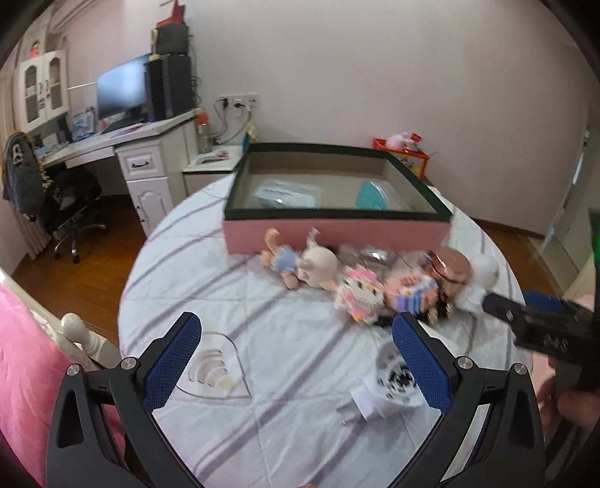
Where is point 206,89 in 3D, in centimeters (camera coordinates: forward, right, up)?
(113.8, -55.5, 99.3)

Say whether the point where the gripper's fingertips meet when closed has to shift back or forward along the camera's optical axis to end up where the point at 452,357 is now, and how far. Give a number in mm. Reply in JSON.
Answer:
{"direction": "back", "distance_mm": 66}

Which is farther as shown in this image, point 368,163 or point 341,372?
point 368,163

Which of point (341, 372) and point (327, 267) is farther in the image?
point (327, 267)

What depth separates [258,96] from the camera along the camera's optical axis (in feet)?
3.88

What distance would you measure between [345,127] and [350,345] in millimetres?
1418

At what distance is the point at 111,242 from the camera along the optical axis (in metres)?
1.29

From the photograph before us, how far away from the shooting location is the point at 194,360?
16.0 centimetres

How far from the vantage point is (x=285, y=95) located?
118.0 cm

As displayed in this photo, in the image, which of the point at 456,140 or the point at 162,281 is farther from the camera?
the point at 456,140

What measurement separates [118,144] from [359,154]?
3.861 ft

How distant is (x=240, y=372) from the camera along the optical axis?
0.16m

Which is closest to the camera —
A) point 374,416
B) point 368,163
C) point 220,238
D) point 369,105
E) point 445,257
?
point 374,416

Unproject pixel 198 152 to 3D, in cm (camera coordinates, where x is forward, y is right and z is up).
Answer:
(128.0, -60.1, 59.4)

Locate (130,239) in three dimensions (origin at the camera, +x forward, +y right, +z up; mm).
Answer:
(1324, -1147, 54)

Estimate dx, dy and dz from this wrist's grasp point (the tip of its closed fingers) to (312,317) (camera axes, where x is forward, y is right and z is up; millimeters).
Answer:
(72, 17, -28)

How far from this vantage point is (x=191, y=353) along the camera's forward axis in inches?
3.60

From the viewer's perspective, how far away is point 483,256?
187mm

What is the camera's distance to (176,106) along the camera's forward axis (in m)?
0.96

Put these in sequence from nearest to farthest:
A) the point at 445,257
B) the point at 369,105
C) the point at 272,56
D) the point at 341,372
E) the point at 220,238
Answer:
the point at 341,372
the point at 445,257
the point at 220,238
the point at 272,56
the point at 369,105

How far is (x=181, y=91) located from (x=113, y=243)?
44.14 inches

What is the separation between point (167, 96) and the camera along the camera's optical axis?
876mm

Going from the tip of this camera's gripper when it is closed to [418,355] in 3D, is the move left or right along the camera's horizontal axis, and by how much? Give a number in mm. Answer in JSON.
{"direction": "right", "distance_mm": 51}

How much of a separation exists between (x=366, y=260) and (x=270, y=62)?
4.498 feet

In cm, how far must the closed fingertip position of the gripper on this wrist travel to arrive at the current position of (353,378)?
8.8

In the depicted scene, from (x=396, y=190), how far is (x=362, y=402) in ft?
1.19

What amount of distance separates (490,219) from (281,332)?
2.41 metres
